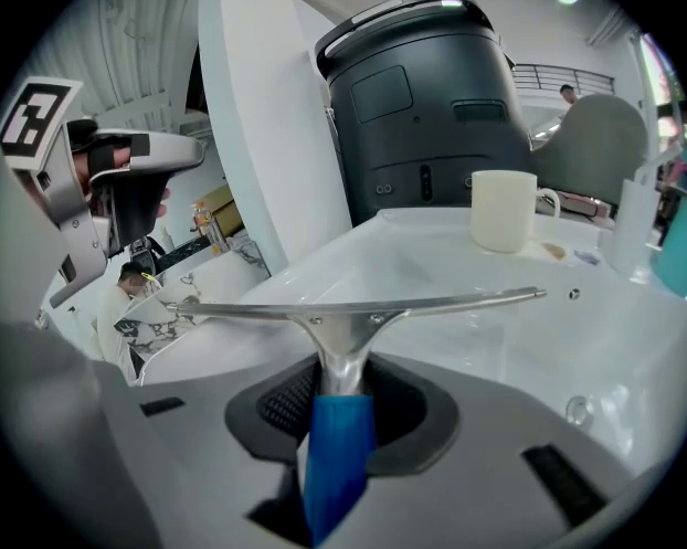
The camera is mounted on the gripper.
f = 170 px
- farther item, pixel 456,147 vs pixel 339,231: pixel 339,231
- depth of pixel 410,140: 0.31 m
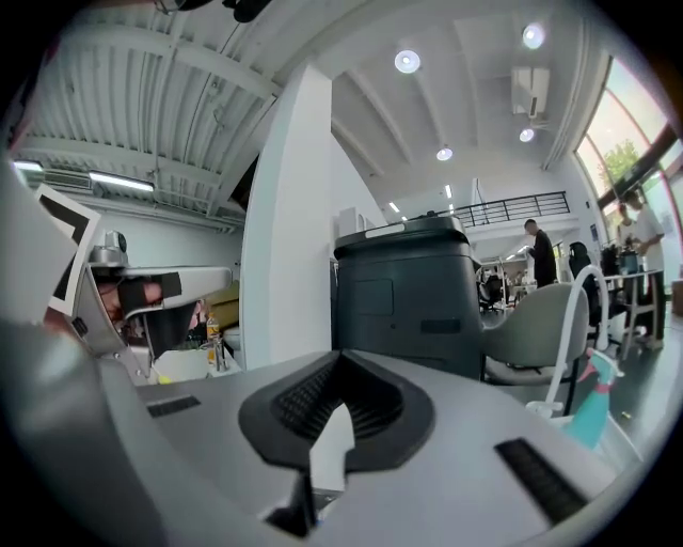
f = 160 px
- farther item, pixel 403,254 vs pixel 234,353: pixel 234,353
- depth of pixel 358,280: 0.58 m
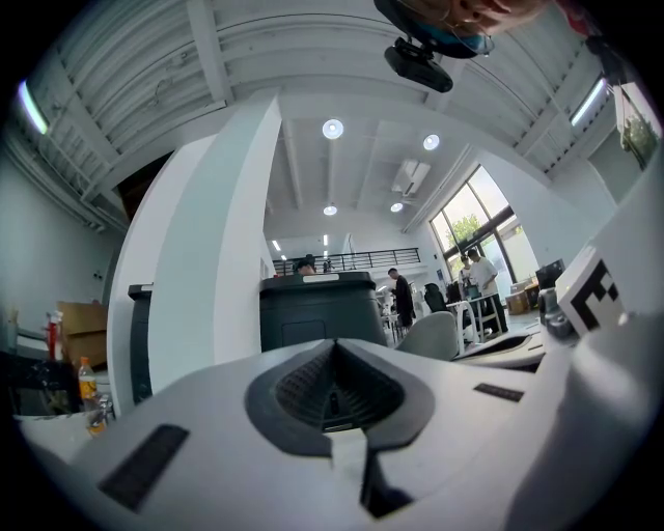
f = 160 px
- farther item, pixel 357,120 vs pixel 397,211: pixel 397,211
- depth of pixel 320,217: 5.88 m
